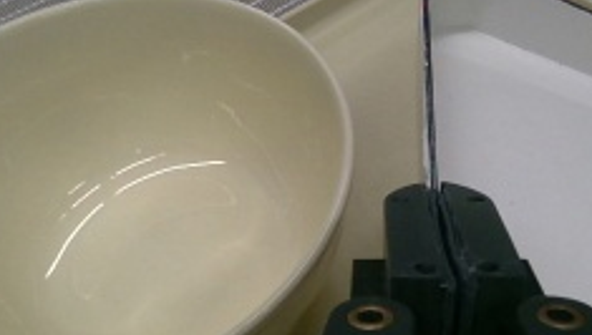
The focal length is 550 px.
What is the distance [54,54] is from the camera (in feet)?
0.579

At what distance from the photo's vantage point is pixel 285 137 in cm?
18.2

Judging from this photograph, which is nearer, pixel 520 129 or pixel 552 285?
pixel 552 285

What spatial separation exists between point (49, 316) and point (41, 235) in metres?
0.028

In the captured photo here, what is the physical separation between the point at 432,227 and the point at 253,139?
0.114m

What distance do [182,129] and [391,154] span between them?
7.6cm

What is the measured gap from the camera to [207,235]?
196 millimetres

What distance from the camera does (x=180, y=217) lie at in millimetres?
202

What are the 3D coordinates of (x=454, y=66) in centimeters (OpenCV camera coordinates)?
(5.9, -3.8, 20.0)

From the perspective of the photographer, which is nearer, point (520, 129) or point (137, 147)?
point (520, 129)

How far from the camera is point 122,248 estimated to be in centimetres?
19.7

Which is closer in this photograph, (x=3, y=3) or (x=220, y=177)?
(x=220, y=177)

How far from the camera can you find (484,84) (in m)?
0.197

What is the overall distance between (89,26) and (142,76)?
0.021 metres

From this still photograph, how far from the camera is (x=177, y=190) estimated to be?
0.209m

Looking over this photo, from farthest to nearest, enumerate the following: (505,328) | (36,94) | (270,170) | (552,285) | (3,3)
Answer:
1. (3,3)
2. (270,170)
3. (36,94)
4. (552,285)
5. (505,328)

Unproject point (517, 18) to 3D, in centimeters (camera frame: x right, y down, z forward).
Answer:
(8.8, -5.9, 21.0)

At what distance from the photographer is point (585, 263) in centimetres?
15.6

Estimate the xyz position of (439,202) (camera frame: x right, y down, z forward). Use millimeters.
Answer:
(28, 7, 102)

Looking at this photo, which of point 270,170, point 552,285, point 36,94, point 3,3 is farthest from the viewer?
point 3,3

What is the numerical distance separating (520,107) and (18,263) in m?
0.179

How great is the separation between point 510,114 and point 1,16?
0.244m

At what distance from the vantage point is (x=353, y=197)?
197 millimetres
